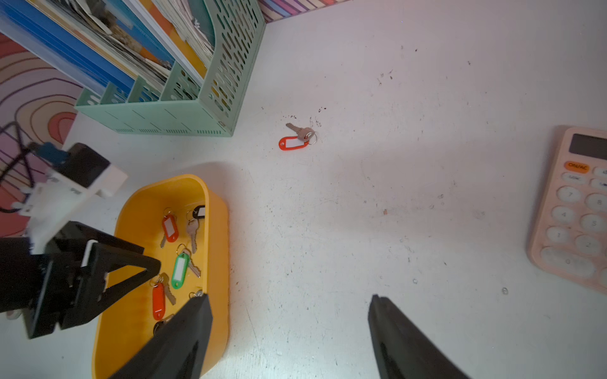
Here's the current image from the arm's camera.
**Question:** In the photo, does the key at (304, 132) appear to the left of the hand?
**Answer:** no

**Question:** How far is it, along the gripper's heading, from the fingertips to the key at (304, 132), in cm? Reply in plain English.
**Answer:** Only counting the approach direction, the key at (304, 132) is forward of the fingertip plane by 27.8 centimeters.

